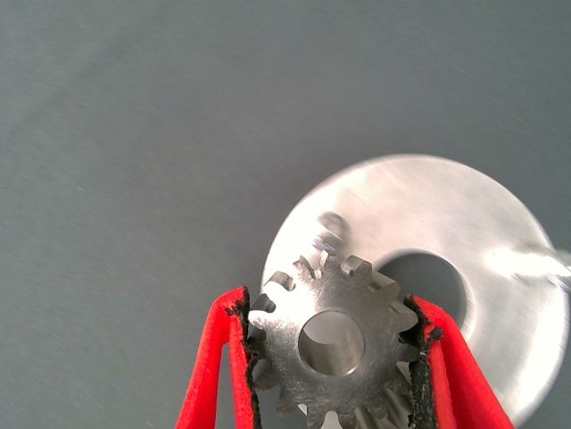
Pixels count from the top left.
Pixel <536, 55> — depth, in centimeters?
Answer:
16.4
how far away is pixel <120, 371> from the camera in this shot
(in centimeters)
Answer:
15.7
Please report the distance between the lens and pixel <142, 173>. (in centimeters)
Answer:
16.0
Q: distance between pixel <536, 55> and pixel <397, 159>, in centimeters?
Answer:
8.8
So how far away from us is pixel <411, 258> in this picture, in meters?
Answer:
0.156
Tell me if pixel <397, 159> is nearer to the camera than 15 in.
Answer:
Yes.
